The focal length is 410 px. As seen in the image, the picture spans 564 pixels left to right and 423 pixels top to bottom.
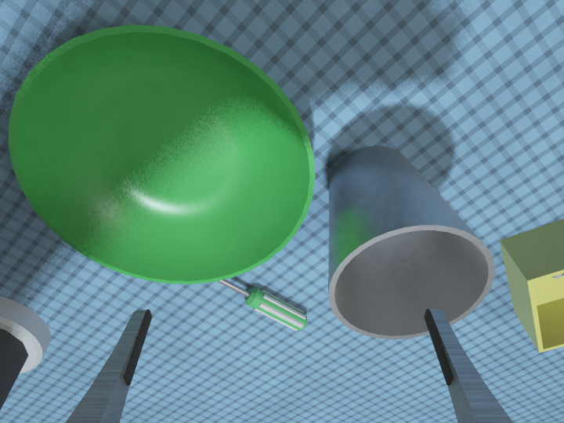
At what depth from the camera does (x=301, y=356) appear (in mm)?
396

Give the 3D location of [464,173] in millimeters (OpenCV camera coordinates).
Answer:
(123, -25, 277)

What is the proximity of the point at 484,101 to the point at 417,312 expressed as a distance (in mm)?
132

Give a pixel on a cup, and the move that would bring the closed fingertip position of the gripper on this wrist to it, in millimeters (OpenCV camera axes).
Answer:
(403, 262), offset (74, -3, 118)

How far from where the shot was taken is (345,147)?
263 millimetres

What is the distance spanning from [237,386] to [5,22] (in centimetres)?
36.3

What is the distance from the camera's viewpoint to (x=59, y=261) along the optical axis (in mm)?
314

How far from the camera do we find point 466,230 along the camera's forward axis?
18.4 centimetres

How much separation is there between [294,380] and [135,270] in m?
0.228

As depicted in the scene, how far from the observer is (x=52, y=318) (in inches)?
13.90

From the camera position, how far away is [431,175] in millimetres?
277

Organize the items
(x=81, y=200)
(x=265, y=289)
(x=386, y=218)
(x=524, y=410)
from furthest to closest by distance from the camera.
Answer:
(x=524, y=410) → (x=265, y=289) → (x=81, y=200) → (x=386, y=218)

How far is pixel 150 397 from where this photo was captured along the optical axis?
0.433 m

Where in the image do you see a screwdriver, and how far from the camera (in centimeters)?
(271, 306), 33.1 centimeters

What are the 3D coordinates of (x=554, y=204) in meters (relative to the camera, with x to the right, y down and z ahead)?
(0.194, -0.005, 0.295)

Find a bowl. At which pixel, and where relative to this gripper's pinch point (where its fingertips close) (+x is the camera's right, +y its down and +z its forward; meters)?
(161, 154), offset (-0.077, -0.070, 0.118)

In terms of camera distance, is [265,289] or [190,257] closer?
[190,257]

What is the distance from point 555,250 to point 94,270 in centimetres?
33.9

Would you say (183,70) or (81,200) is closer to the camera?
(183,70)

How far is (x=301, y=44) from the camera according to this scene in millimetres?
224
